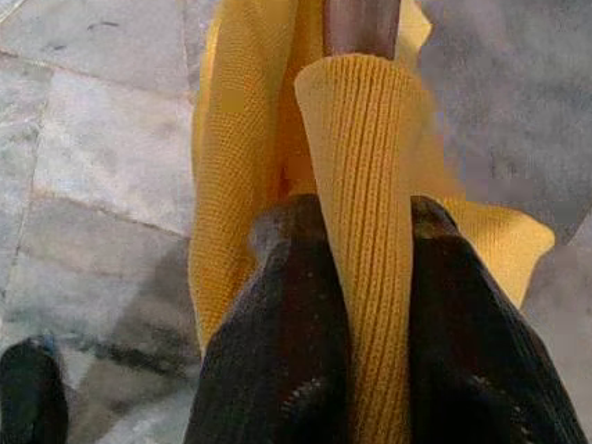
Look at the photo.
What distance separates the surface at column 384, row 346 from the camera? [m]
I'd estimate 0.061 meters.

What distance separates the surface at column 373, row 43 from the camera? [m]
I'd estimate 0.092 meters.

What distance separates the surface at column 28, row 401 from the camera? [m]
I'd estimate 0.619 meters.

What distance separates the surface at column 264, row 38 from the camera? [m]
I'd estimate 0.115 meters.

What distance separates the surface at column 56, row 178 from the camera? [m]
I'd estimate 0.674 meters.

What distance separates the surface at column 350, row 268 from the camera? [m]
I'd estimate 0.064 meters.

